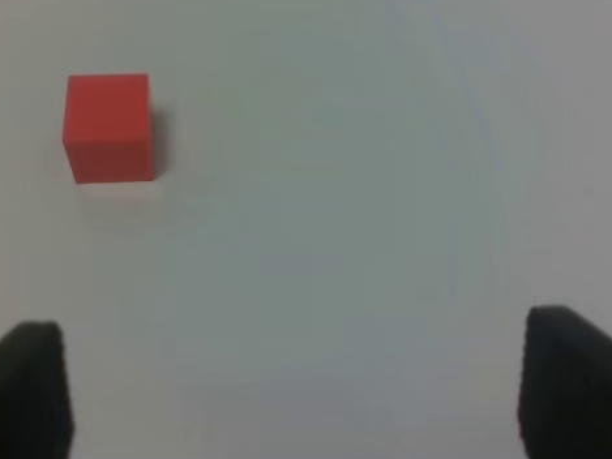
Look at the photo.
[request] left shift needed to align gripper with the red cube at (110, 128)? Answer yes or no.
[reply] Yes
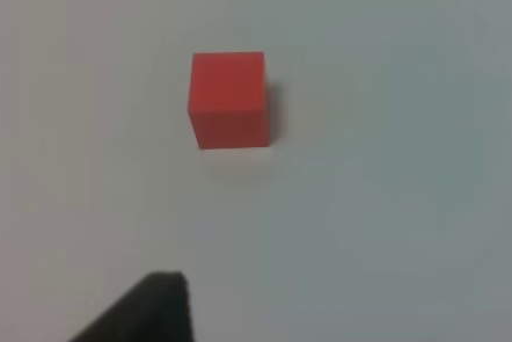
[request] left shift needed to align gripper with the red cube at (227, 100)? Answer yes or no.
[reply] Yes
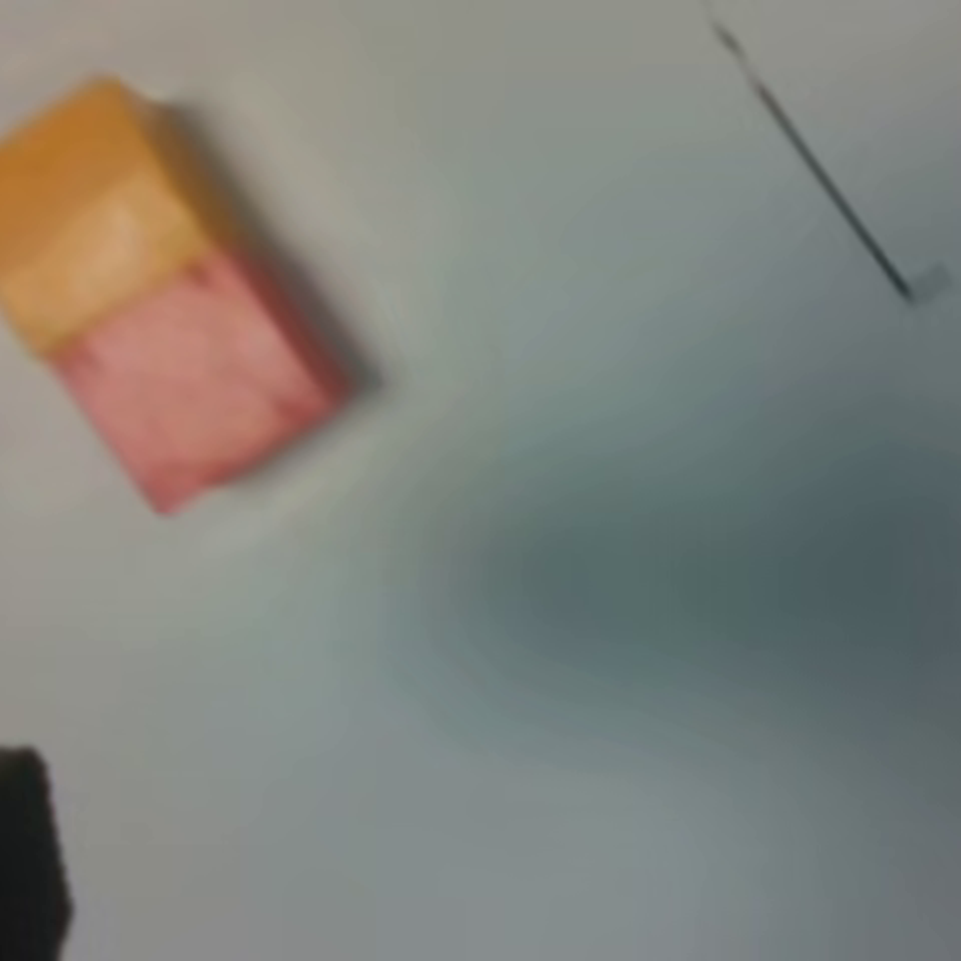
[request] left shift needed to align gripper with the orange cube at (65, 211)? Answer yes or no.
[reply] Yes
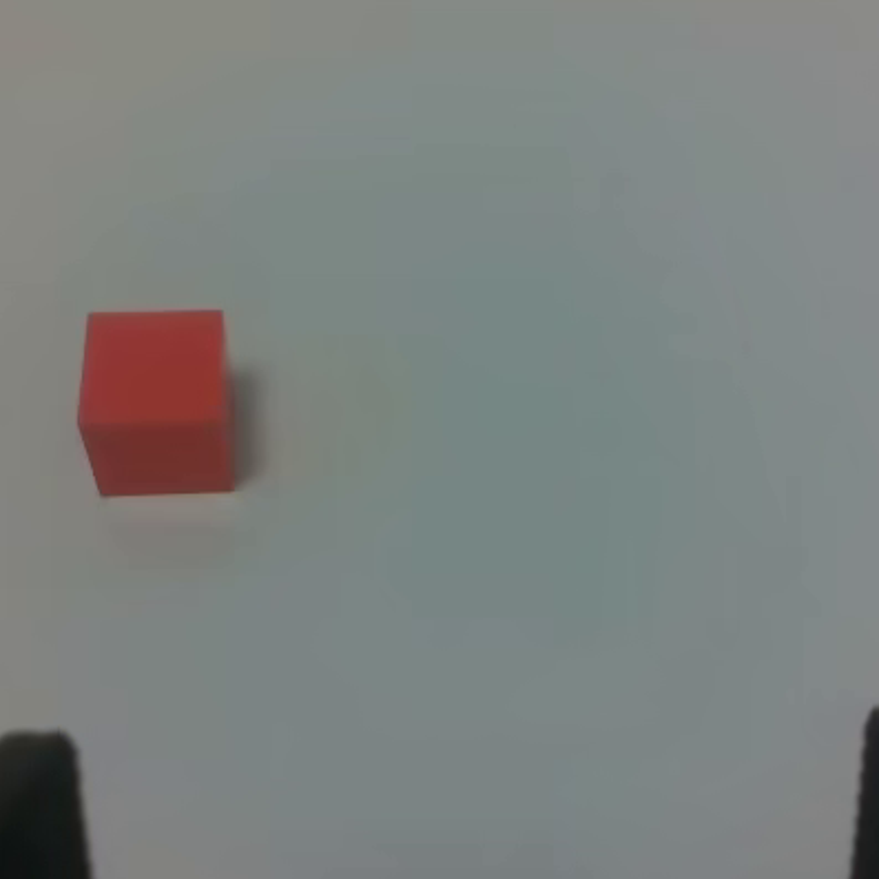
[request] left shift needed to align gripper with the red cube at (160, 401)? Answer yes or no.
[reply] Yes
